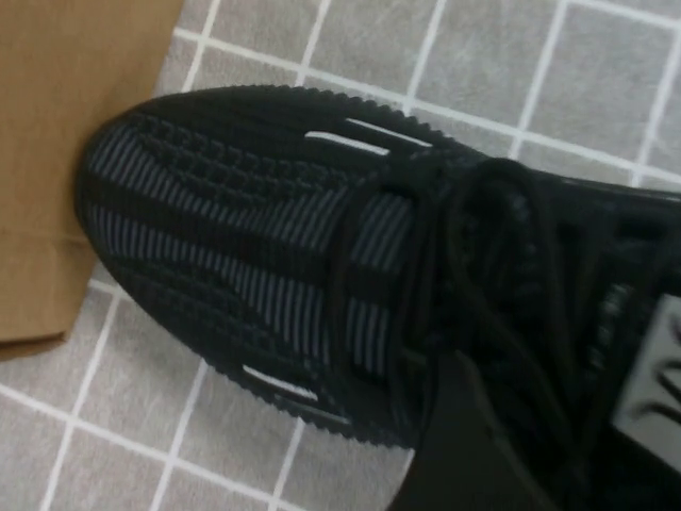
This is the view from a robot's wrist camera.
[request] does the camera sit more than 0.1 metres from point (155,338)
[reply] yes
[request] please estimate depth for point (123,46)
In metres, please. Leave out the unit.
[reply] 0.208
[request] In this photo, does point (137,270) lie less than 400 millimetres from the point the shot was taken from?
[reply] yes
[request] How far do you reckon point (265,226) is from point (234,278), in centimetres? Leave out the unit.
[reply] 1.7
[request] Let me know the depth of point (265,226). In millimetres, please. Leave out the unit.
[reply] 167
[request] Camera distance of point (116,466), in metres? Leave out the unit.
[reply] 0.227
